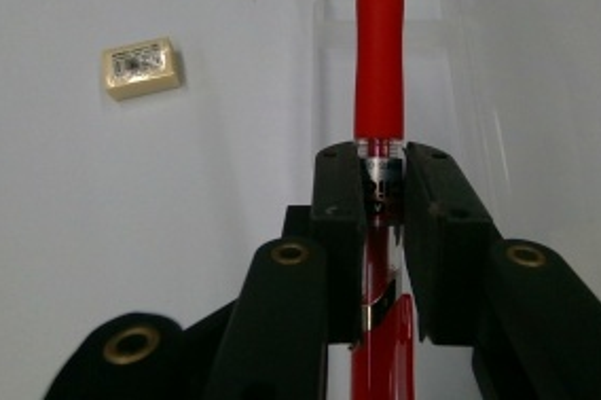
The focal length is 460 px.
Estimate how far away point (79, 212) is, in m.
0.201
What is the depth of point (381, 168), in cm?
9.6
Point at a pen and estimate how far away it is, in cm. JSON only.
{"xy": [381, 352], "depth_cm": 8.7}
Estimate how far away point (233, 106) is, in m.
0.223
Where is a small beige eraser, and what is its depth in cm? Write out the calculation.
Pixel: (138, 64)
Edge pixels: (104, 76), (175, 61)
Apparent span = √((175 - 104)² + (76 - 61)²) = 73 px
True span ≈ 3.3 cm
Depth = focal length × true span / apparent span = 460 × 3.3 / 73 = 20.8 cm
